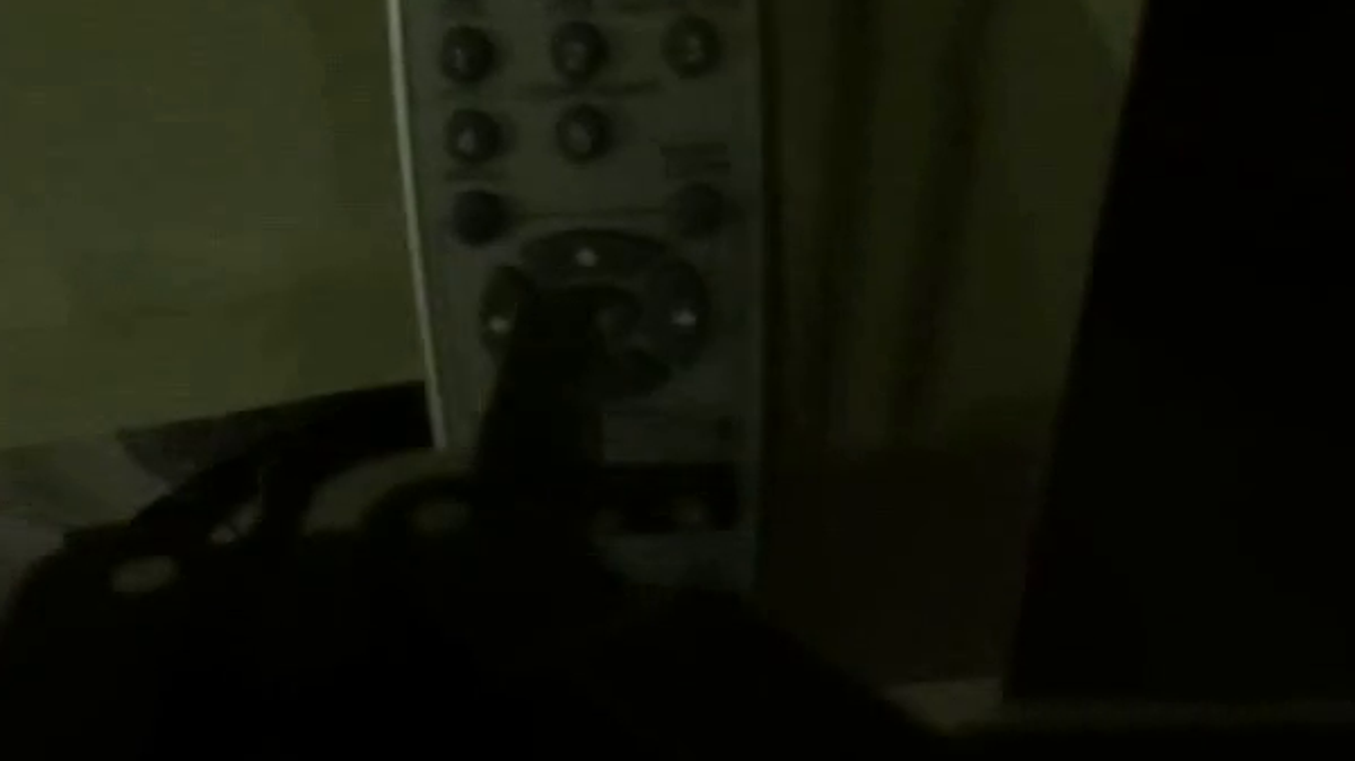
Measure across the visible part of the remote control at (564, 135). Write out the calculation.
Real span ~ 4.8 cm
Endpoints: (399, 144), (767, 124)
Span in pixels = sqrt((767 - 399)**2 + (144 - 124)**2) = 369 px
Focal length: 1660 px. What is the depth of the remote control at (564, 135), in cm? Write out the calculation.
Distance from the camera = focal length * real span / span in pixels = 1660 * 4.8 / 369 = 21.6 cm
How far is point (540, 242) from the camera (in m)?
0.223
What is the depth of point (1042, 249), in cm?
25.9
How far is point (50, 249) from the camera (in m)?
0.272
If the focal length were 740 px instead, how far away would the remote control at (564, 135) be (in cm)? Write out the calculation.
Distance from the camera = focal length * real span / span in pixels = 740 * 4.8 / 369 = 9.6 cm
